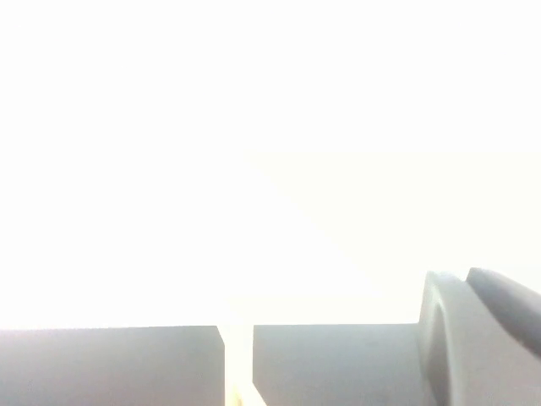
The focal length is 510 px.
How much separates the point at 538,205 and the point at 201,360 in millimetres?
481

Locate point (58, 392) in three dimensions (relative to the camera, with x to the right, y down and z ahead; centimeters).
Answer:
(-22.5, 20.2, 56.5)

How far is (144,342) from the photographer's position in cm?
66.2

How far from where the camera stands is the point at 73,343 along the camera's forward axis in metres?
0.669

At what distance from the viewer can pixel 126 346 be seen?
0.657 metres

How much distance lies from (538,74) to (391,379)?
40.9cm

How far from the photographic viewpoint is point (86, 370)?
60.7 cm

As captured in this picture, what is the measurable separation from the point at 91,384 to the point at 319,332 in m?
0.283

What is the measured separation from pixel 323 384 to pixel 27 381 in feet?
1.103

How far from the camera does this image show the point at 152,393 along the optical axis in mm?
558

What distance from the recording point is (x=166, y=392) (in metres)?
0.558

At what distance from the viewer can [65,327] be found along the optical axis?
0.685 meters

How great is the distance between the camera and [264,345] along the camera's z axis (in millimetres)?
644

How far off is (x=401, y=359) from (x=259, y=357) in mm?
168

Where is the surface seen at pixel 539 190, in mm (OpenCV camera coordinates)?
(361, -24, 675)

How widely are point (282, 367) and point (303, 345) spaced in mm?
54

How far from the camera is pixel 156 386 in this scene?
1.869ft

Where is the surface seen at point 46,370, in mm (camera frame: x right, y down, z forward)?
(-257, 191, 609)
